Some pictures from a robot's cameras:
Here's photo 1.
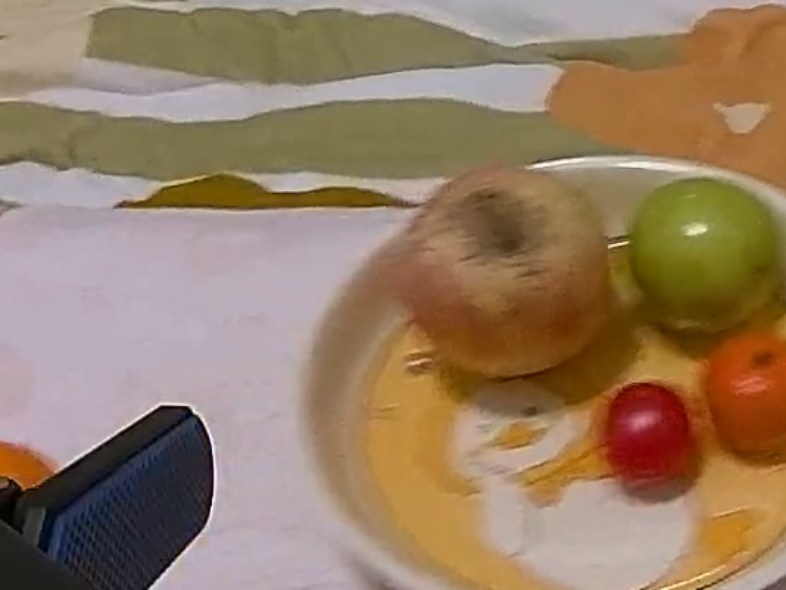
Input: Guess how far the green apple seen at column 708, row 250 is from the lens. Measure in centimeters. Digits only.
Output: 36.3
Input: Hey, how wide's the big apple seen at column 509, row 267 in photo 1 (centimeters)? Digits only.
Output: 7.1
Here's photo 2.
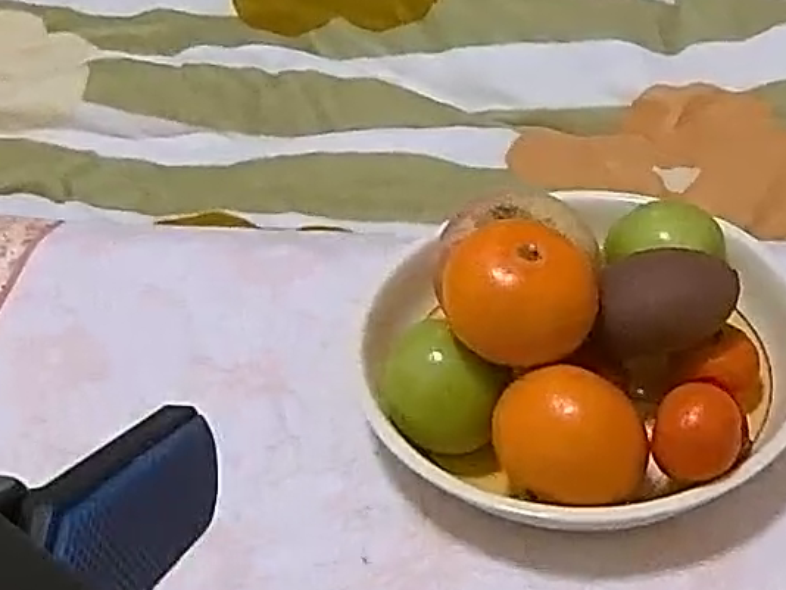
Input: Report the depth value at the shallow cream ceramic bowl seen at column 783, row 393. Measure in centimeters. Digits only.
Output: 45.5
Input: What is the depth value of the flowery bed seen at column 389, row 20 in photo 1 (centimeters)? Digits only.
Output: 91.4
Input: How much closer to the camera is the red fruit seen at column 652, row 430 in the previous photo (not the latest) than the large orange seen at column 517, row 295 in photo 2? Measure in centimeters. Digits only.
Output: 7.3
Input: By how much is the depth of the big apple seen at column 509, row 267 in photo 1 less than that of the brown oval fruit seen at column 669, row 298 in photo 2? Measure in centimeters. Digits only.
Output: 9.0
